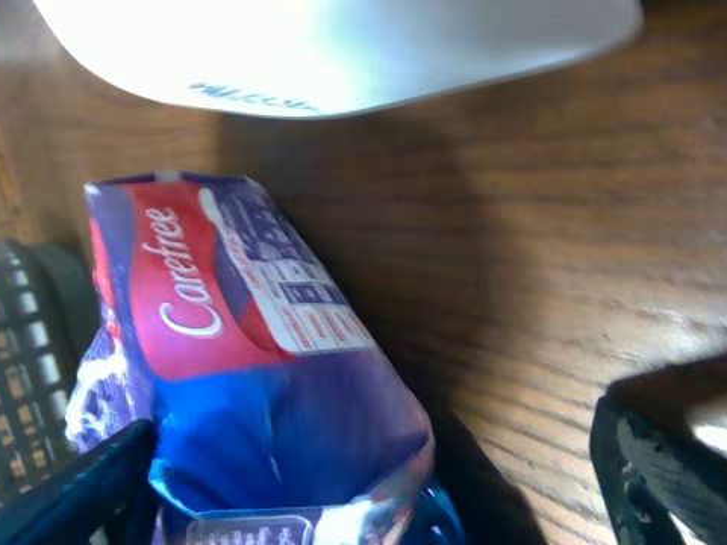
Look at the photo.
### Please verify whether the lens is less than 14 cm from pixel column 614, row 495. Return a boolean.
true

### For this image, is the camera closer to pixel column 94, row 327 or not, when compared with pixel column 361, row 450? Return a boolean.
false

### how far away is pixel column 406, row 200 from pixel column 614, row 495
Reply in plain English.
Roughly 7.4 cm.

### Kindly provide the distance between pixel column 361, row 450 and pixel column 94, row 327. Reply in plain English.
I'd say 42.5 cm.

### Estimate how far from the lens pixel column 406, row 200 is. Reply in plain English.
Estimated at 11.9 cm.

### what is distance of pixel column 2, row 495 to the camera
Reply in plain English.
Its depth is about 39.8 cm.

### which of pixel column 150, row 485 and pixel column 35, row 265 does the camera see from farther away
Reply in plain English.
That would be pixel column 35, row 265.

